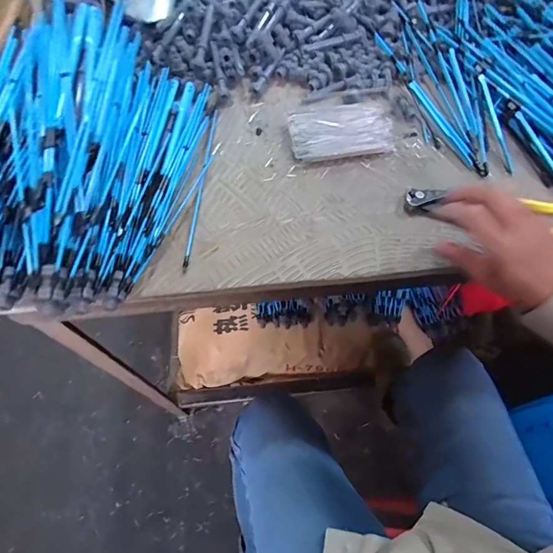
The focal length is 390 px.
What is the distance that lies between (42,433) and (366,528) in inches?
37.29

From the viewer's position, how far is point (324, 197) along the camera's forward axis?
18.23 inches

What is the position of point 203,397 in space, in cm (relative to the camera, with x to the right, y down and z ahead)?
(-18.1, 30.3, 97.6)

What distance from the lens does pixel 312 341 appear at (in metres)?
0.967

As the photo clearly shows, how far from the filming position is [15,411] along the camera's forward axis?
42.29 inches

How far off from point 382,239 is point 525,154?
22.4 cm

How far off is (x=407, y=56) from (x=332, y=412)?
0.863 meters

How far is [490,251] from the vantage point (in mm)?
343

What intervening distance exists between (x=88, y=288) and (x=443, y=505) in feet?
1.554

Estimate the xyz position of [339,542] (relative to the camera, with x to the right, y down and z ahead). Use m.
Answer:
(0.073, 0.309, 0.456)

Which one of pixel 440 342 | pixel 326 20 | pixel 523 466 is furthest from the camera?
pixel 440 342

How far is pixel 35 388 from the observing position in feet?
3.629

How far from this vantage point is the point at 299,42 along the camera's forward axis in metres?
0.564

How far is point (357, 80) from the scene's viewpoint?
20.77 inches

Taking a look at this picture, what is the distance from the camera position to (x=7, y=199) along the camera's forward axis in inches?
14.18

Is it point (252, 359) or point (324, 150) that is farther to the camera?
point (252, 359)

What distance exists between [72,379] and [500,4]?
4.098ft

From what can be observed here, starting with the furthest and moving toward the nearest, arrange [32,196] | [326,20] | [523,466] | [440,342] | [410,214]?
[440,342] > [326,20] > [523,466] > [410,214] > [32,196]

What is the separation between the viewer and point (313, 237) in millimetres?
435

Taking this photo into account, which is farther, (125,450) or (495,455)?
(125,450)

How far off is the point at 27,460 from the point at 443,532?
1.048m

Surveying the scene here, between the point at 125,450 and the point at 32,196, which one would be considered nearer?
the point at 32,196

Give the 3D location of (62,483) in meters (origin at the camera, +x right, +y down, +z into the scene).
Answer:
(-0.546, 0.528, 0.999)
